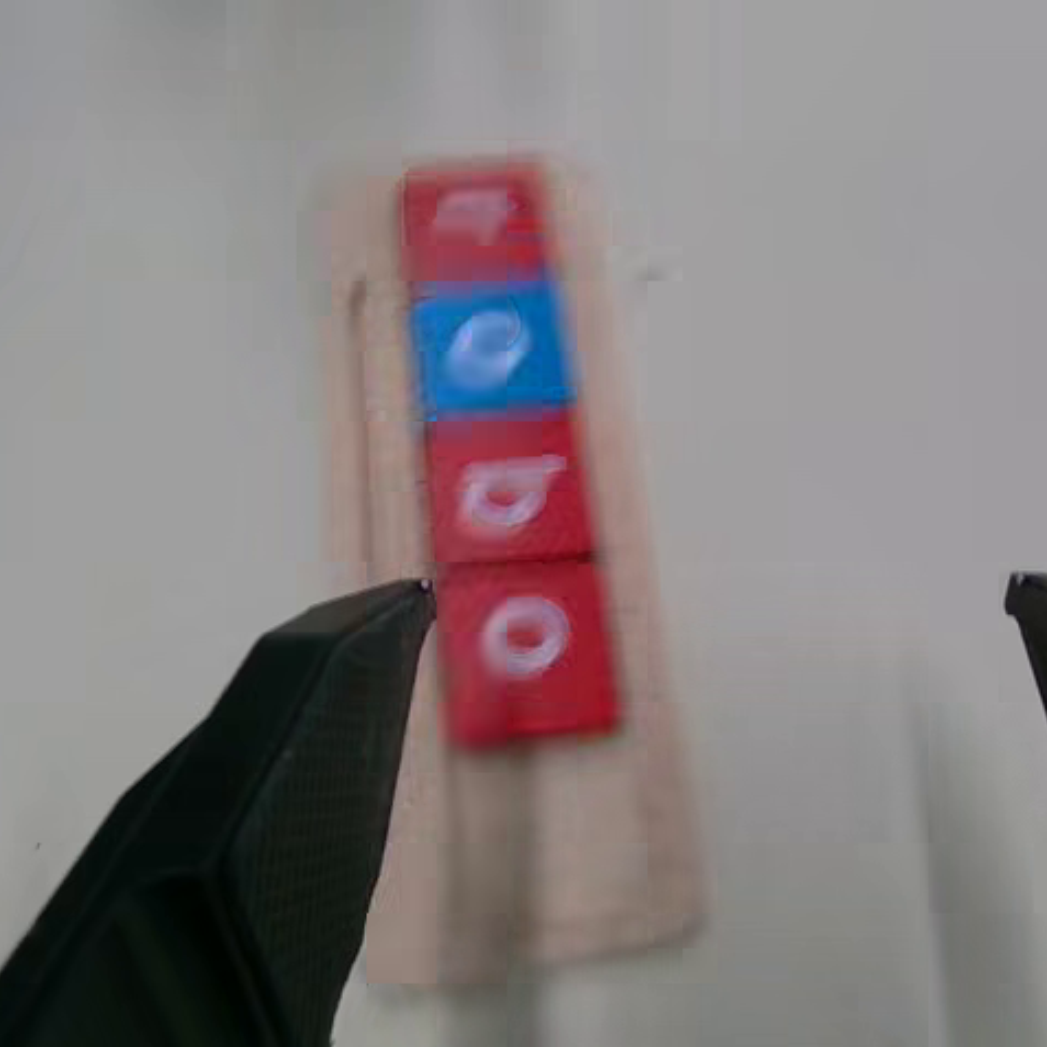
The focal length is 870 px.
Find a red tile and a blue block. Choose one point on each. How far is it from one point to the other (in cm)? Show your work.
Red tile: at (523, 631), depth ≈ 15.8 cm
Blue block: at (488, 341), depth ≈ 17.7 cm
Offset across the image ≈ 5.8 cm
Depth offset = 17.7 - 15.8 = 1.9 cm
Total distance = sqrt(offset across the image^2 + depth offset^2) = sqrt(5.8^2 + 1.9^2) = 6.1 cm
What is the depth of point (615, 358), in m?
0.184
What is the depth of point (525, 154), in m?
0.204
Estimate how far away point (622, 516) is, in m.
0.169
